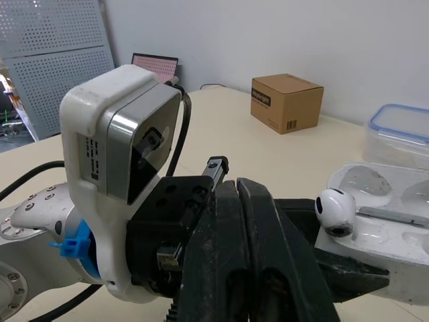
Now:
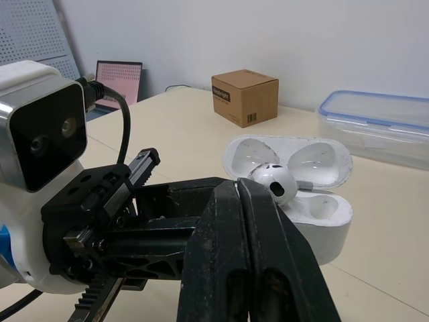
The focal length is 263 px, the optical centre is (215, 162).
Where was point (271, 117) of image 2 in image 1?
[311, 126]
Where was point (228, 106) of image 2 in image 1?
[267, 111]
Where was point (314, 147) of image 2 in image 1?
moved
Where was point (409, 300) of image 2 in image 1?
out of view
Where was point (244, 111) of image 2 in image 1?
[284, 117]
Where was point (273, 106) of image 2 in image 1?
[314, 114]
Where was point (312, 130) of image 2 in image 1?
[356, 144]
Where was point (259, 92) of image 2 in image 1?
[303, 99]
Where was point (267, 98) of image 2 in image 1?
[309, 105]
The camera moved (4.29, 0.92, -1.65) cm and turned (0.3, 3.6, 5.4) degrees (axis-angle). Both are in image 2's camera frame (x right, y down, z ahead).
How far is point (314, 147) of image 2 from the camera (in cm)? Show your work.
Same point in image 1: it moved, so can't triangulate
Depth ≈ 11.4 cm
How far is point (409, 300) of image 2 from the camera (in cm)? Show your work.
Same point in image 1: out of view, so can't triangulate
Depth ≈ 27.3 cm
